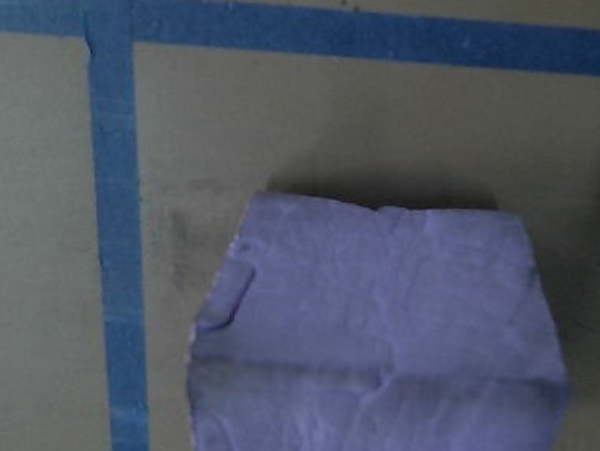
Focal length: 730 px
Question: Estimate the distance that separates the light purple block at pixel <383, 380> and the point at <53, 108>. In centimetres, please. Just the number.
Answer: 9.9

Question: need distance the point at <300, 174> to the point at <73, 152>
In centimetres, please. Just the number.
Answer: 5.1

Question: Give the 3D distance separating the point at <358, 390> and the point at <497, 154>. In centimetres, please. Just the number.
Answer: 7.3

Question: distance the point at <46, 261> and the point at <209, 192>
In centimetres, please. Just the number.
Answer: 4.4

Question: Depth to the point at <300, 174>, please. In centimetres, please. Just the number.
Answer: 16.8

